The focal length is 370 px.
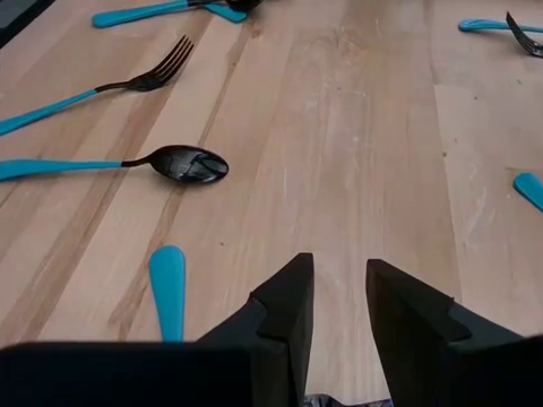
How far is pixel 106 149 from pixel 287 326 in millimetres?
271

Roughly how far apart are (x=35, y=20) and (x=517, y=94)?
0.496 meters

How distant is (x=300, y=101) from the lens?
0.320 metres

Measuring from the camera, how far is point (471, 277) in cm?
21.2

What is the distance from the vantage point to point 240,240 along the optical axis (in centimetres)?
23.8

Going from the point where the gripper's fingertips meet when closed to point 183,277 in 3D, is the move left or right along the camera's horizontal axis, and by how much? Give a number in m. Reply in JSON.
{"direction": "left", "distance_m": 0.073}

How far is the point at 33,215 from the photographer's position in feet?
0.850

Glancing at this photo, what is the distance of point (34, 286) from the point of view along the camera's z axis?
0.747ft

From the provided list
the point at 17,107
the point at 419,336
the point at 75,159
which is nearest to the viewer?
the point at 419,336

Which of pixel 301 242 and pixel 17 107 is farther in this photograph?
pixel 17 107

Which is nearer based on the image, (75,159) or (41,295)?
(41,295)

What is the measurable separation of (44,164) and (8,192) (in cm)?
2.9

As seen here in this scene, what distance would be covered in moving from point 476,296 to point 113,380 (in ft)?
0.722

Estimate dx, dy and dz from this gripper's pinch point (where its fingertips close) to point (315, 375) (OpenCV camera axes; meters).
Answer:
(0.001, 0.070, 0.079)

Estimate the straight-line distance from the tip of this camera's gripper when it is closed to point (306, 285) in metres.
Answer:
0.029

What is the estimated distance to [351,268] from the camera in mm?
221

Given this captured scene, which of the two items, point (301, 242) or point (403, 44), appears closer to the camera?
point (301, 242)

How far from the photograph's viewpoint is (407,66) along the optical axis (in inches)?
13.62

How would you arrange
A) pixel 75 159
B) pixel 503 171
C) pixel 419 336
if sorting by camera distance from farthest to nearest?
pixel 75 159 → pixel 503 171 → pixel 419 336

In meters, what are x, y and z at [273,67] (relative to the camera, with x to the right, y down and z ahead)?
(0.003, -0.130, 0.351)

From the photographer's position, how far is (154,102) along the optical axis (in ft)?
1.068

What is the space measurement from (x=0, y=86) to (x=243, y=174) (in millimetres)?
245

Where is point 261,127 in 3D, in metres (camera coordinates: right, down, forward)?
(-0.007, -0.062, 0.302)

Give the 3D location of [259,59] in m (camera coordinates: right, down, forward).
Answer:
(-0.011, -0.140, 0.360)

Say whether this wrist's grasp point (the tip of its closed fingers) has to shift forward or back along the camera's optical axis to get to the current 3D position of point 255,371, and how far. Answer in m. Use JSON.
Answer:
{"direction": "back", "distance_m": 0.071}

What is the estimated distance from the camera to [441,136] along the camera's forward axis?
286mm

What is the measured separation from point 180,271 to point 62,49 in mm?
289
